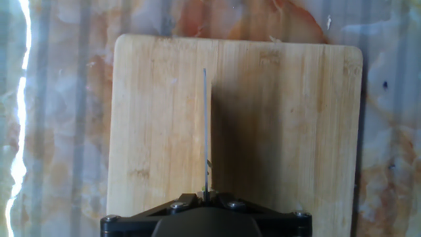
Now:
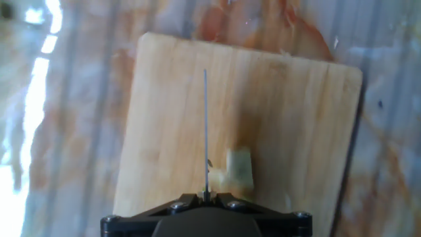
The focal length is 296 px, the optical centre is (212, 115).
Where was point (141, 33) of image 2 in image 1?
[116, 36]
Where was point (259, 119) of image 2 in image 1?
[256, 115]
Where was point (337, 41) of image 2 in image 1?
[329, 20]
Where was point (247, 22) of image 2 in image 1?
[230, 12]
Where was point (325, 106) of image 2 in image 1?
[326, 93]
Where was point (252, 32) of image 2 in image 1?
[237, 22]
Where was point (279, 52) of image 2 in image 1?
[269, 39]
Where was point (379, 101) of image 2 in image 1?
[384, 81]
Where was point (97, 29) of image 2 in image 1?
[68, 38]
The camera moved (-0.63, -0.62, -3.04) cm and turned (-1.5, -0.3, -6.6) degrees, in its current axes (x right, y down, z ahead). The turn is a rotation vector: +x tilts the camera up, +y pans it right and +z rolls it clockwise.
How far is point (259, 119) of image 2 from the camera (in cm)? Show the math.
In image 1: (256, 115)
Lens distortion: small
Corrected for the turn = (256, 115) rotated by (1.5, 0.3, 6.6) degrees = (258, 112)
Parallax in y = 112 - 119 = -7 px, too small to triangulate
Depth ~ 31.4 cm
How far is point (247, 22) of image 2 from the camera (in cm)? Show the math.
In image 1: (230, 12)
Lens distortion: small
Corrected for the turn = (230, 12) rotated by (1.5, 0.3, 6.6) degrees = (244, 6)
Parallax in y = 6 - 22 = -16 px
Pixels from centre = 6 - 115 = -109 px
Depth = (focal length * move down - pixels from centre * move ahead) / parallax = (296 * (-0.62) - (-109) * (-3.04)) / (-16) = (-183.52 - 331.36) / (-16) = -514.88 / (-16) = 32.2 cm
